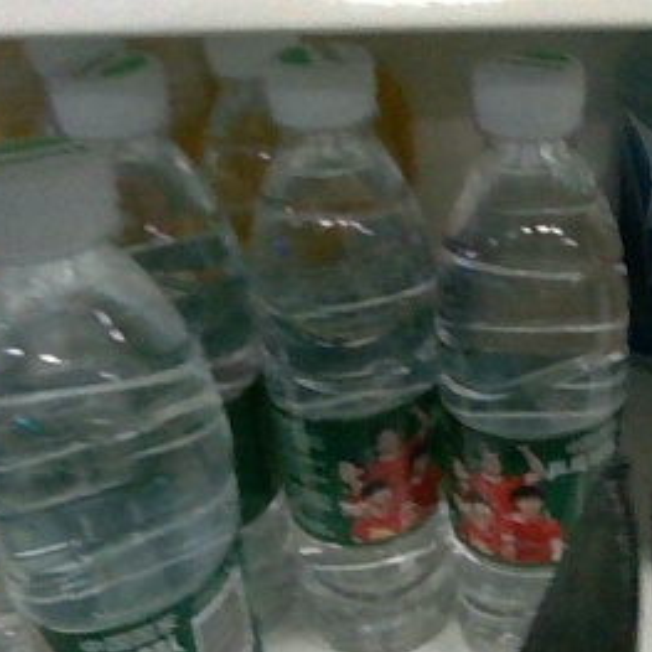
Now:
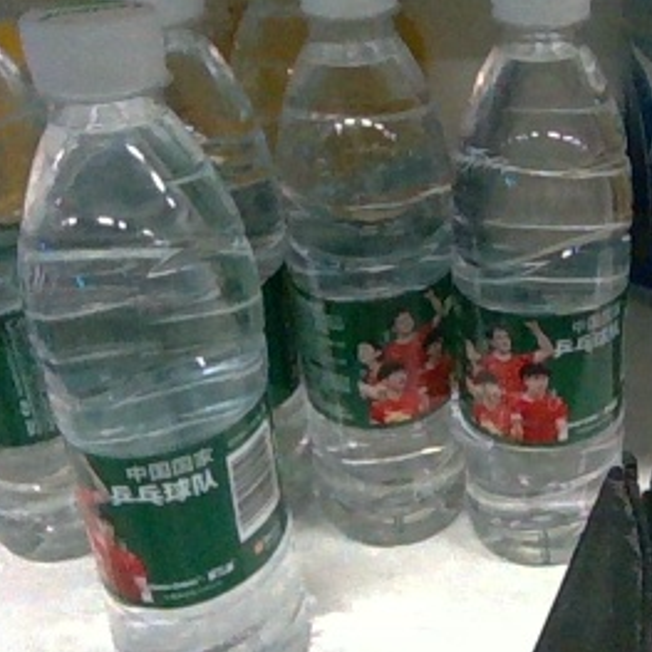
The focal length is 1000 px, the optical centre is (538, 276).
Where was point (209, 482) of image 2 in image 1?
[174, 648]
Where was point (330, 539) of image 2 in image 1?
[314, 649]
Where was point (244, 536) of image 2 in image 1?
out of view
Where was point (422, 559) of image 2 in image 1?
out of view
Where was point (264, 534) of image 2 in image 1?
out of view
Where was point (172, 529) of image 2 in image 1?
out of view
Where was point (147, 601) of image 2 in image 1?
out of view
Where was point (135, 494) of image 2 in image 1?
out of view
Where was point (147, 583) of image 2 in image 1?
out of view
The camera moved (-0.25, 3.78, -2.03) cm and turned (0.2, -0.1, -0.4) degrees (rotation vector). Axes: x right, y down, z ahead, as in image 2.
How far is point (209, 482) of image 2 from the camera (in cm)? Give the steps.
In image 1: (174, 648)
Lens distortion: small
Corrected for the turn = (174, 648) rotated by (-0.2, 0.1, 0.4) degrees = (173, 649)
Parallax in y = 649 - 482 = 167 px
Pixels from centre = 649 - 276 = 373 px
Depth = (focal length · move down - pixels from centre · move ahead) / parallax = (1000 · 3.78 - 373 · (-2.03)) / 167 = (3780 - (-757.19)) / 167 = 4537.19 / 167 = 27.2 cm
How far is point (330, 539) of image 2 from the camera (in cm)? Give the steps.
In image 1: (314, 649)
Lens distortion: small
Corrected for the turn = (314, 649) rotated by (-0.2, 0.1, 0.4) degrees = (313, 651)
Parallax in y = 651 - 539 = 112 px
Pixels from centre = 651 - 276 = 375 px
Depth = (focal length · move down - pixels from centre · move ahead) / parallax = (1000 · 3.78 - 375 · (-2.03)) / 112 = (3780 - (-761.25)) / 112 = 4541.25 / 112 = 40.5 cm
